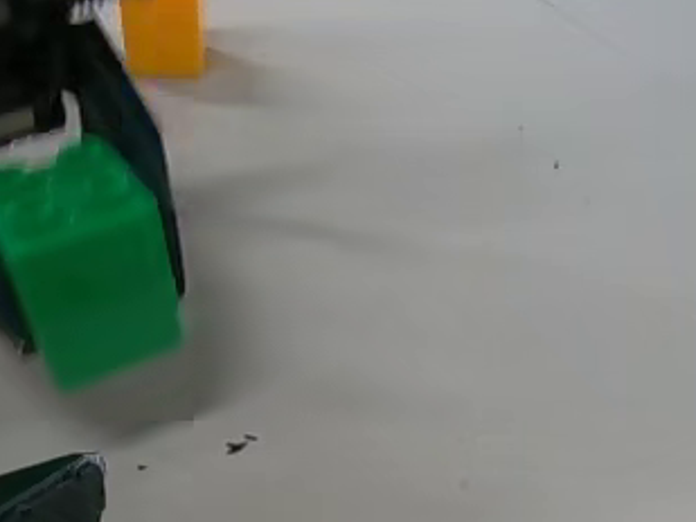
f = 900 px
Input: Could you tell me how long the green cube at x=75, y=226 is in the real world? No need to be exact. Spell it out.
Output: Four centimetres.
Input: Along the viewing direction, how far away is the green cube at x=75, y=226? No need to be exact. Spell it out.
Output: Seventeen centimetres.
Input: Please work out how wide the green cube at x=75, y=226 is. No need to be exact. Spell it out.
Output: Three centimetres.
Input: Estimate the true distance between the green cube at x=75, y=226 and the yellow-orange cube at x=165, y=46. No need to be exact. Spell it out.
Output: Nineteen centimetres.
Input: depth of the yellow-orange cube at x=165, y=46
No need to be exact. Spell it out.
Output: Thirty-three centimetres.
